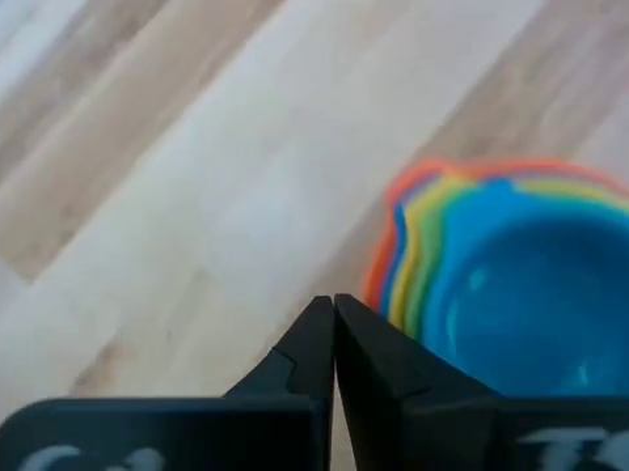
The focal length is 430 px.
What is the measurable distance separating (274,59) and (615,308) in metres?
0.15

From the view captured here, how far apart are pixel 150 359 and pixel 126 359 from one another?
0.01 metres

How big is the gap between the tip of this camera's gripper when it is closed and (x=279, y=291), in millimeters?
59

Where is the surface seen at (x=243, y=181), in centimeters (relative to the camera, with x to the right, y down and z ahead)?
(-2.9, -2.2, 17.3)

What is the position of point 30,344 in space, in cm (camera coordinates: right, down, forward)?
(-12.0, 4.6, 17.1)

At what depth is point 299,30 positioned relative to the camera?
17.9cm

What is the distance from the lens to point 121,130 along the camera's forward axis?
0.590 ft

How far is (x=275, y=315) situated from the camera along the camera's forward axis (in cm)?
16.5

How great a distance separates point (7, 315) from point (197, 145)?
0.11m

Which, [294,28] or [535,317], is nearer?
[535,317]

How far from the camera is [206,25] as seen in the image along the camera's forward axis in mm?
183

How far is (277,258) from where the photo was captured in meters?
0.17

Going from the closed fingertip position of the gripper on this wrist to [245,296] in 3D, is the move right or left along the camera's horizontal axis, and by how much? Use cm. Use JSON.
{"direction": "left", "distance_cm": 3.2}

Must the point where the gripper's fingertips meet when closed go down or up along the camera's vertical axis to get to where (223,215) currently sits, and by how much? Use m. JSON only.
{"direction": "up", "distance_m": 0.028}

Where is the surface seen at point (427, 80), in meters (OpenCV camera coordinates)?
(0.045, -0.062, 0.171)

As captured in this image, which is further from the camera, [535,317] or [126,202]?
[126,202]

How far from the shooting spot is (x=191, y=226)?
0.17 meters

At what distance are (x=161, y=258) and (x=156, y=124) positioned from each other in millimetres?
58

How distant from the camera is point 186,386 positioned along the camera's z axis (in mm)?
164

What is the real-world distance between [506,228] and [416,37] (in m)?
0.10

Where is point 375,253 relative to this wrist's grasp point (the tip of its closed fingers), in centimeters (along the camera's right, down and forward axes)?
(1.9, -1.3, 5.5)

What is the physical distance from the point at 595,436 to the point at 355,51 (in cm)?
16.7

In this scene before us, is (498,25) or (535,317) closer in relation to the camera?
(535,317)

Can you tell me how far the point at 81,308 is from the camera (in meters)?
0.17

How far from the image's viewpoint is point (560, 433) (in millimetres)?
37
